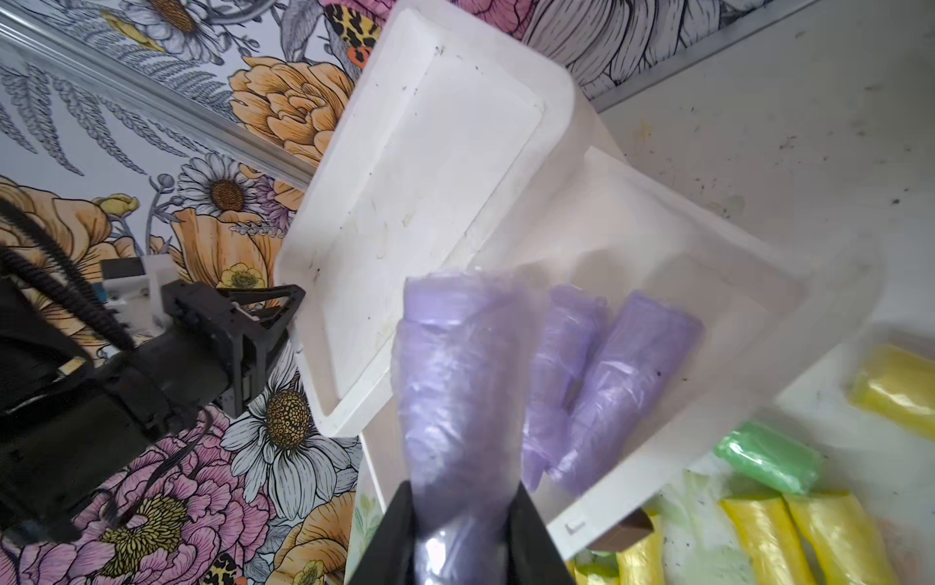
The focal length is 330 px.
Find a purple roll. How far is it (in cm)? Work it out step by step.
Position in the image: (654, 336)
Edge pixels: (569, 490), (669, 307)
Apparent size = sqrt((669 - 569)^2 + (490 - 307)^2) = 209 px
Physical size ≈ 10.1 cm
Distance from the camera = focal length * physical size / apparent size = 330 * 10.1 / 209 = 15.9 cm
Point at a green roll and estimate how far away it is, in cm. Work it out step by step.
Position in the image: (771, 458)
Edge pixels: (758, 481), (780, 433)
Apparent size = sqrt((780 - 758)^2 + (481 - 433)^2) = 53 px
Physical size ≈ 3.6 cm
Distance from the camera = focal length * physical size / apparent size = 330 * 3.6 / 53 = 22.4 cm
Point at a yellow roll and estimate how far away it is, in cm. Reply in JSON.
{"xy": [757, 515], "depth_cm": 23.2}
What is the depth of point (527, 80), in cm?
16.3
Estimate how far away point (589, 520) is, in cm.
13.5
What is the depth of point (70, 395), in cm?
18.9
